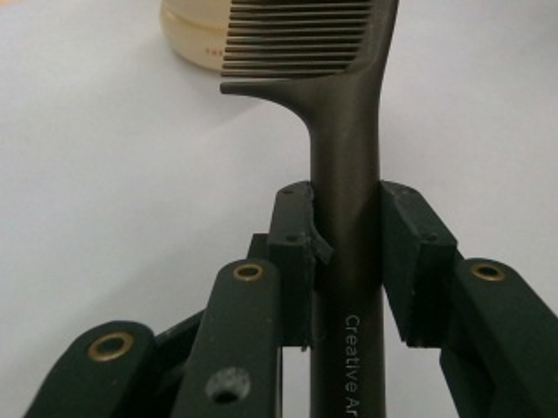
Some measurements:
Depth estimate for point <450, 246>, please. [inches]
Roughly 2.8 in from the viewpoint.
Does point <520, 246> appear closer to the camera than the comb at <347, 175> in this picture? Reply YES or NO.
NO.
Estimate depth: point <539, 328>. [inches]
Looks like 2.2 in.
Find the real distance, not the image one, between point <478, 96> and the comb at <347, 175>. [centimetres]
~23.3 cm
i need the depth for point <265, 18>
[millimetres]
The camera is 101 mm from point <265, 18>.
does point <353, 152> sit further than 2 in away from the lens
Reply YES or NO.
YES.
